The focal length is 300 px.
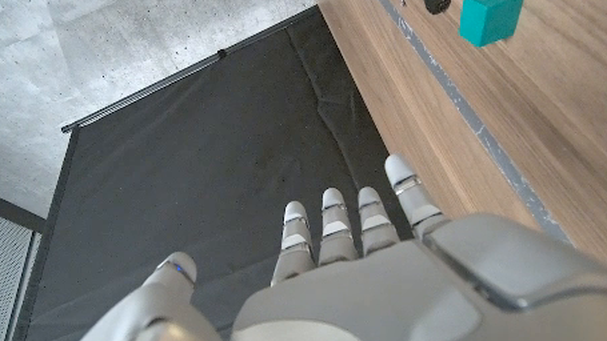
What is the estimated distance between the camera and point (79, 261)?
66.7 centimetres

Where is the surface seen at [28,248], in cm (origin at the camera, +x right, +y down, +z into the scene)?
(-136.1, 35.6, 137.9)

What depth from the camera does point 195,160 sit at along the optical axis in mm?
757

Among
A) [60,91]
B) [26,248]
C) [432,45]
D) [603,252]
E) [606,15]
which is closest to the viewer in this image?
[606,15]

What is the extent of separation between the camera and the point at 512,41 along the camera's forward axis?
0.227 metres

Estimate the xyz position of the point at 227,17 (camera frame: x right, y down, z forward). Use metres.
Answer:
(-0.250, -0.454, 0.985)

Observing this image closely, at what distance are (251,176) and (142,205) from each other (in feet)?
0.951

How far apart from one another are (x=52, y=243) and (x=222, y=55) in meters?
0.693

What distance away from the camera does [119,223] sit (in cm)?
70.3

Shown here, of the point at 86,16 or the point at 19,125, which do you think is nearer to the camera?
the point at 86,16

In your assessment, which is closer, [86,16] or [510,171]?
[510,171]

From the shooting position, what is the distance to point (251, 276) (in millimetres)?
556

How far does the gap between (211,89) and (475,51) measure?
0.778m

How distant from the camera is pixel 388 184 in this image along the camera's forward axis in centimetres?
60.2

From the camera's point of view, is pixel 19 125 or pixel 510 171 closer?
pixel 510 171

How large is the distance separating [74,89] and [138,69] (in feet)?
0.804

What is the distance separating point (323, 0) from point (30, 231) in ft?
5.566

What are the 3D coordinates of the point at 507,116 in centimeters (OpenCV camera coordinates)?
(16.4, -3.9, 25.2)

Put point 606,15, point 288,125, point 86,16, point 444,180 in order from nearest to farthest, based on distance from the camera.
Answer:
point 606,15 < point 444,180 < point 288,125 < point 86,16

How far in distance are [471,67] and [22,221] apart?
1927 mm

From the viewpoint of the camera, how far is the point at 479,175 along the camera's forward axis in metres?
0.313

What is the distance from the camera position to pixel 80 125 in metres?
0.989

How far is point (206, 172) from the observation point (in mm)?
727
